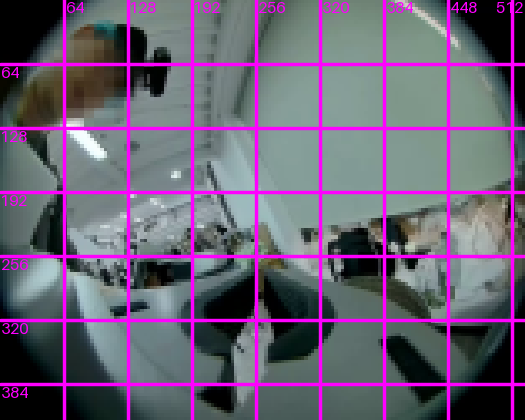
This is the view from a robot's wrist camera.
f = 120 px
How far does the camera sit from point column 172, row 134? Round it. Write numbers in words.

one hundred fifty-five centimetres

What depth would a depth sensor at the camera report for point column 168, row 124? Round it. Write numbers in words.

one hundred thirty-three centimetres

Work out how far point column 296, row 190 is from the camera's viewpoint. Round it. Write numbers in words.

one hundred sixteen centimetres

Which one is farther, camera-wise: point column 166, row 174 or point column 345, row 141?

point column 166, row 174

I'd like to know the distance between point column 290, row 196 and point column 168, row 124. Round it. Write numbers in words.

one hundred ninety-seven centimetres

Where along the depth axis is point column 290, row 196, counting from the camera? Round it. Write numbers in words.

one hundred twenty-eight centimetres

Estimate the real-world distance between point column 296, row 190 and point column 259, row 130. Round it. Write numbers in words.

eighty centimetres

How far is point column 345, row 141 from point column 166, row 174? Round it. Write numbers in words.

two hundred sixty-nine centimetres

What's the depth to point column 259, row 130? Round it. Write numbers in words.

one hundred twenty-six centimetres

